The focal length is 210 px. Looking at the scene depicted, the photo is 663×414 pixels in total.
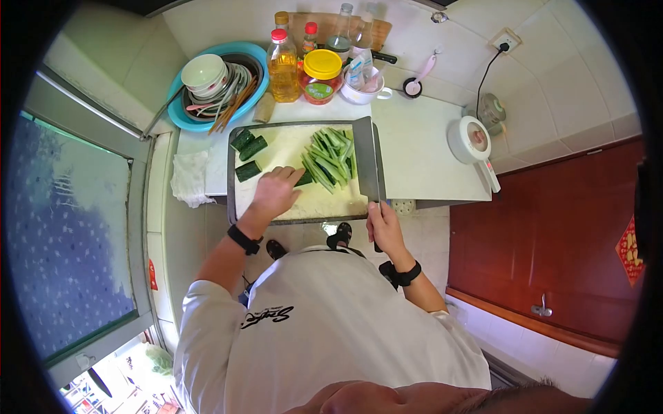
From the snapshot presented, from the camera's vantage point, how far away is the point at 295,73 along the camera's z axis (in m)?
0.454

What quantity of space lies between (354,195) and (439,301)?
352mm

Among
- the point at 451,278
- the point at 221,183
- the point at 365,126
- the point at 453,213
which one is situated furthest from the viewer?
the point at 453,213

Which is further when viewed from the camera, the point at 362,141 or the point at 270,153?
the point at 270,153

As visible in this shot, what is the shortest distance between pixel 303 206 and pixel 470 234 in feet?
4.696

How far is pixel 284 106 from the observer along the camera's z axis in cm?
55.3

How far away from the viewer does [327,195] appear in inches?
21.71

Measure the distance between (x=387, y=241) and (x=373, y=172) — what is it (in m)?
0.148

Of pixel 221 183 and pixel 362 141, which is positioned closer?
pixel 362 141

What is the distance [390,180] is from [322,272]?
1.655 feet

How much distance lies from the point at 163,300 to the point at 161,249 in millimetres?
172

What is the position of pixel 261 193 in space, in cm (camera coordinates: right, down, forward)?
(-14.0, -3.7, 43.4)

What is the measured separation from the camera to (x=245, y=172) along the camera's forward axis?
499 millimetres

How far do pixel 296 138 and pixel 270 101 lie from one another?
0.471 feet

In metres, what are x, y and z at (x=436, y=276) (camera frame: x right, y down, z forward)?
(0.882, 0.530, 1.495)

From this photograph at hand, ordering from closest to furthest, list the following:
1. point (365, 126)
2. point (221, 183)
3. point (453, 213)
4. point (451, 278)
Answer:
point (365, 126) → point (221, 183) → point (451, 278) → point (453, 213)

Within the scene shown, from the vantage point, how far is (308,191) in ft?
1.779

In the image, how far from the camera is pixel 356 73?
0.460m

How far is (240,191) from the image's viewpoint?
52.8cm

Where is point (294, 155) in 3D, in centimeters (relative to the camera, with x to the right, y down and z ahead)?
(-8.9, -14.8, 55.2)

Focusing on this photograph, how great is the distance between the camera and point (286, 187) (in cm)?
44.4

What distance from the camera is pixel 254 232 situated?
0.409 metres

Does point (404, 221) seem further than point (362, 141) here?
Yes
